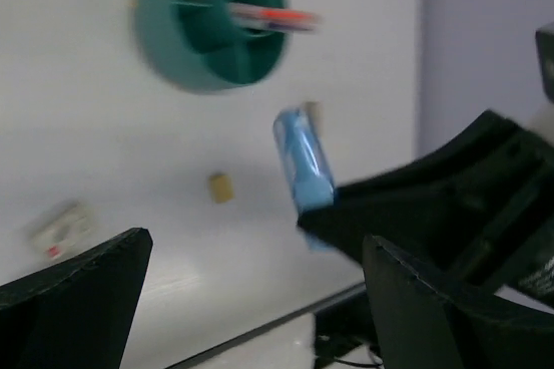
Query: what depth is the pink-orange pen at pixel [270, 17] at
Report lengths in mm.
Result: About 370 millimetres.
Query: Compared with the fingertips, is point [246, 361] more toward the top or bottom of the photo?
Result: Bottom.
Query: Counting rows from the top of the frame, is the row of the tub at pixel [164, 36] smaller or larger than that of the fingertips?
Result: Smaller.
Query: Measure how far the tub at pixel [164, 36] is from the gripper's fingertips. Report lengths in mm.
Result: About 281 millimetres.
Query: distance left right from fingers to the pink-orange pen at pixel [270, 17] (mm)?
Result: Right: 5 millimetres.
